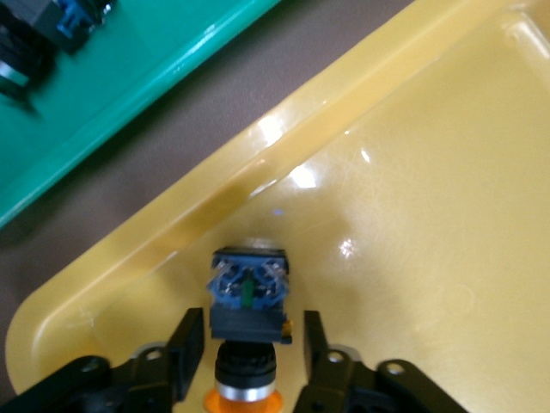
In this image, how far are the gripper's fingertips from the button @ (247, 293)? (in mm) Approximately 32 millimetres
